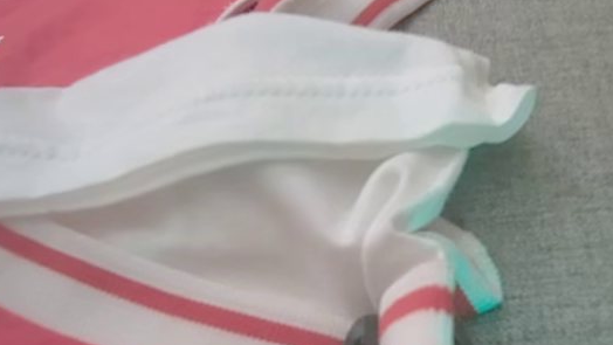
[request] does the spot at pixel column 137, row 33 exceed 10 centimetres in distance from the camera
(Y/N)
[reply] Y
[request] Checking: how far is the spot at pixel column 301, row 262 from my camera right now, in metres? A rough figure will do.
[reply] Approx. 0.10 metres
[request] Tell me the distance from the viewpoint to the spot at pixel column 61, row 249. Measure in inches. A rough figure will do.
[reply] Approx. 5 inches
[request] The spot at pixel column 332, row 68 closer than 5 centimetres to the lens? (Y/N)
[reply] N
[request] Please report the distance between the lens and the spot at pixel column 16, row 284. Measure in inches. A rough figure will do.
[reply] Approx. 5 inches
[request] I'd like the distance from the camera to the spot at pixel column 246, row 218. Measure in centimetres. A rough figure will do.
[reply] Approx. 11 centimetres
